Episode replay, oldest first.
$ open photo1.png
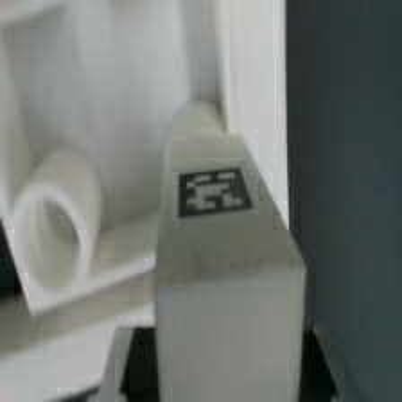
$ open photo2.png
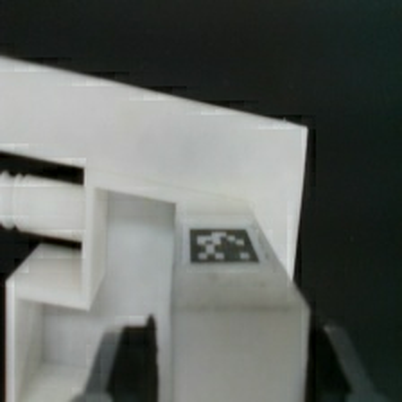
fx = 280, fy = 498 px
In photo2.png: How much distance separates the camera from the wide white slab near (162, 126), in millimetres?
118
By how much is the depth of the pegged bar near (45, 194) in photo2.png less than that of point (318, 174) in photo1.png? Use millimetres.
26
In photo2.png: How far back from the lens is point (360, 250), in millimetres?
160
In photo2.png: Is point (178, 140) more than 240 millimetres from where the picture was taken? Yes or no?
No.
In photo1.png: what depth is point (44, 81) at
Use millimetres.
135
